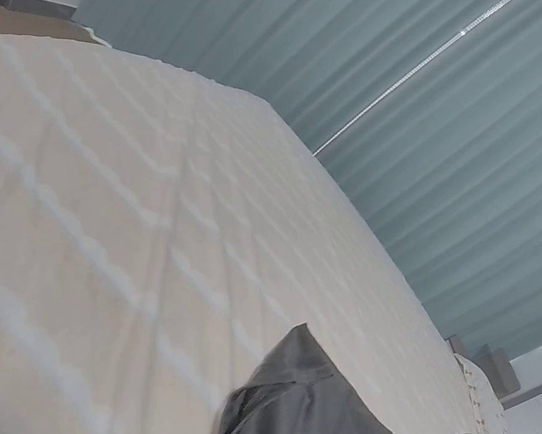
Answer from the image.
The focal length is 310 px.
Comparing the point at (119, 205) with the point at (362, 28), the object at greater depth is the point at (362, 28).
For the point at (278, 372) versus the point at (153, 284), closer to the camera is the point at (153, 284).
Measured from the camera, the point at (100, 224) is 218 mm away.
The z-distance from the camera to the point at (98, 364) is 145 mm.
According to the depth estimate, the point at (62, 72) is 318 mm from the camera.
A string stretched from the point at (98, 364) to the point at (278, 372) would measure 161 mm.
